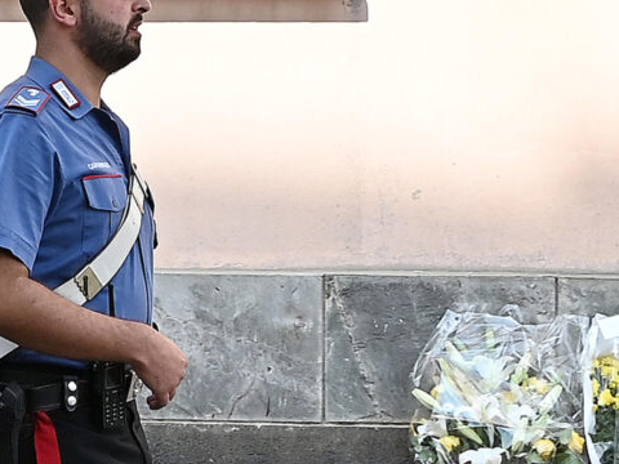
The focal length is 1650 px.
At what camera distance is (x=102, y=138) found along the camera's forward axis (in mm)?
3600

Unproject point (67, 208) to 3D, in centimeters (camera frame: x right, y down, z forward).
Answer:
(-50, -5, 345)

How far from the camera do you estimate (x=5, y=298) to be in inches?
129

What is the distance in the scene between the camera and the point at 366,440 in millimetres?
6519

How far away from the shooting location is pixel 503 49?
6504mm

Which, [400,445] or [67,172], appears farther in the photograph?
[400,445]

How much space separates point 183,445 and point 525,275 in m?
1.51

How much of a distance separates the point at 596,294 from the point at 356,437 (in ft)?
3.61

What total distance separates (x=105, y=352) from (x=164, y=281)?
3.31 meters

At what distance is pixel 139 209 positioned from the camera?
3620 mm

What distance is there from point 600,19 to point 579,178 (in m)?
0.63

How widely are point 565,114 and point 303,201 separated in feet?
3.60

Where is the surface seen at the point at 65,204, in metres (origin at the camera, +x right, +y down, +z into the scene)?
(-0.51, -0.06, 3.45)

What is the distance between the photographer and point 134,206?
11.8 feet

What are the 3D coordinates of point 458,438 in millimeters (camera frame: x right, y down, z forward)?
(555, 771, 6142)

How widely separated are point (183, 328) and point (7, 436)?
131 inches

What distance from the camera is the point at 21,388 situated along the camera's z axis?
131 inches

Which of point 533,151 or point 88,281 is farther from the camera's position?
point 533,151

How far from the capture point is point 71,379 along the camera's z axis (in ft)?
11.1

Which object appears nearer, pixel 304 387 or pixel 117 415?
pixel 117 415

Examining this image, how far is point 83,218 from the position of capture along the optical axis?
347 cm
